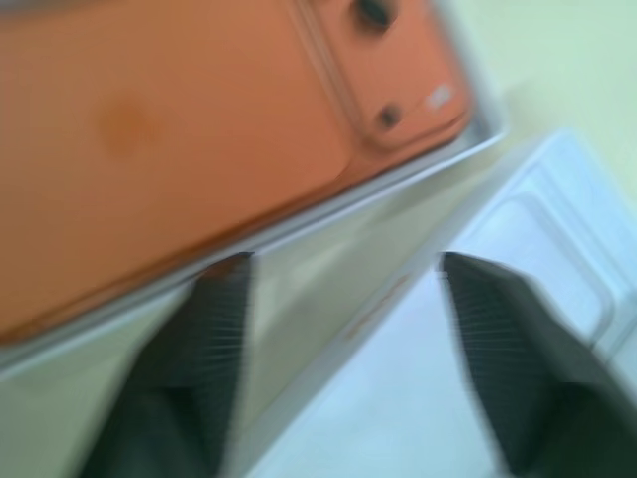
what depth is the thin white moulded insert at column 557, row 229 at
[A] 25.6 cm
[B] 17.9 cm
B

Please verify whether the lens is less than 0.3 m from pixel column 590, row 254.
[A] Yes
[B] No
A

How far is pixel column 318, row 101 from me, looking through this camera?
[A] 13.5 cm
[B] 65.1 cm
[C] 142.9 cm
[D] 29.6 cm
A

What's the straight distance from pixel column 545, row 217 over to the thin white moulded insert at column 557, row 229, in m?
0.008 m

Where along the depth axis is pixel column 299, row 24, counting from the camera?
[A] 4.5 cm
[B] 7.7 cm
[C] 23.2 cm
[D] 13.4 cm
D

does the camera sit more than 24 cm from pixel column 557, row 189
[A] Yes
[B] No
B

